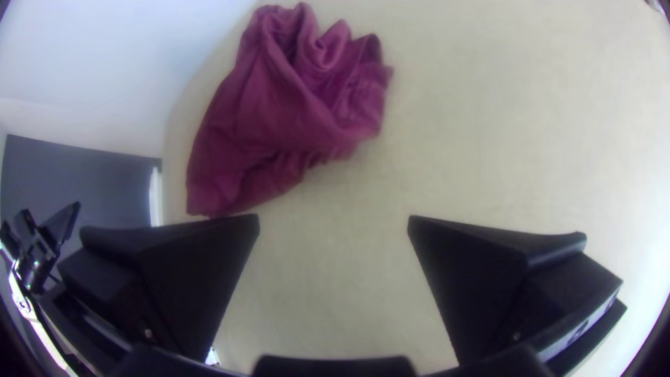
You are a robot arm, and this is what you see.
What's the camera depth reading for the spot at pixel (x=436, y=24), in cm? 15.6 cm
Please report the distance between the lens and the spot at pixel (x=435, y=354). I need it in cm. 12.5 cm
What is the true 3D distance from the spot at pixel (x=504, y=101) to the spot at pixel (x=435, y=354), in cm? 18.9 cm
Camera distance of the spot at pixel (x=140, y=130), in cm? 91.3 cm
Now find how far the spot at pixel (x=436, y=24) is from the spot at pixel (x=140, y=130). I need it in cm. 131.1 cm
what is distance of the spot at pixel (x=477, y=35) to the camera
I need it in cm. 13.5 cm
Depth to the spot at pixel (x=147, y=195), please. I need it in cm. 106.5 cm
